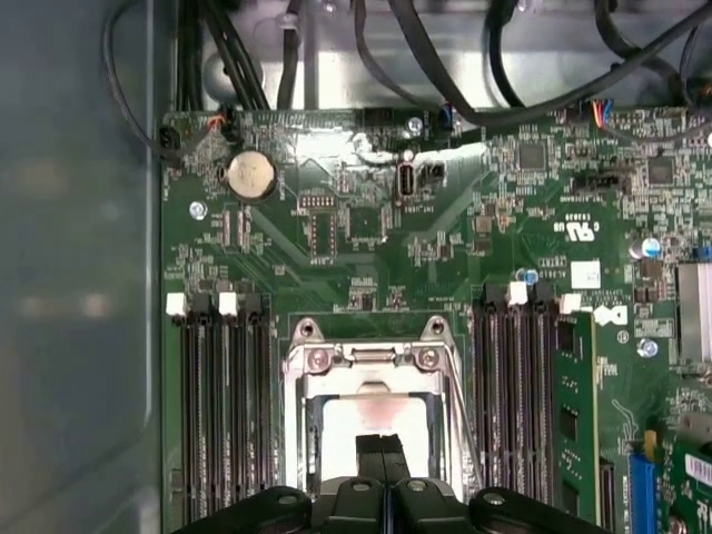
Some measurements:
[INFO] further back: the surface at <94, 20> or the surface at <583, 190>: the surface at <583, 190>
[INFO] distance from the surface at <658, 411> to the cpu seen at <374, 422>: 5 inches
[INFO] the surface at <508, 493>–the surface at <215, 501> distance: 5 inches
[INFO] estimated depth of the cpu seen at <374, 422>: 7 inches
